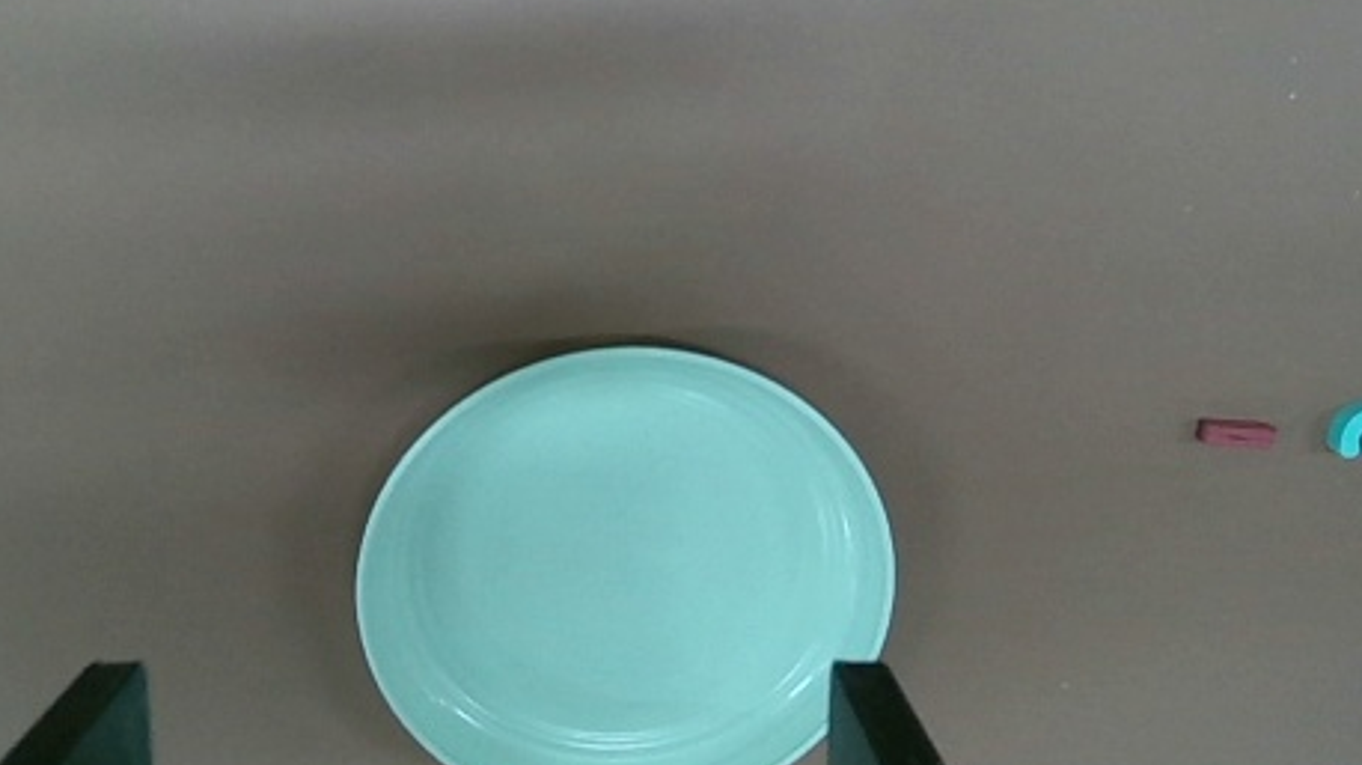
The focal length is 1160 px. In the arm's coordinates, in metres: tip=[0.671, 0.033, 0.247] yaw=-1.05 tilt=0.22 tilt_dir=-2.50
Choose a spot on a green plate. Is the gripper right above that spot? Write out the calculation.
Green plate: pixel (625, 558)
Going straight down, the gripper lands at: (514, 212)
Gap right in the picture ≈ 0.037 m
Gap up in the picture ≈ -0.135 m
Picture right, in the arm's axes = (cos(yaw), sin(yaw)) = (cos(-1.05), sin(-1.05)) = (0.498, -0.867)
Picture up, in the arm's axes = (-sin(yaw), cos(yaw)) = (0.867, 0.498)
Move = gap right × picture right + gap up × picture up = 0.037 × (0.498, -0.867) + (-0.135) × (0.867, 0.498) = (-0.099, -0.099) m
Goal = tip + move = (0.671, 0.033) + (-0.099, -0.099) = (0.572, -0.066) m
Distance to move = √((-0.099)² + (-0.099)²) = 0.140 m
Lined up (within 0.02 m)? 0.140 ≥ 0.02, so no
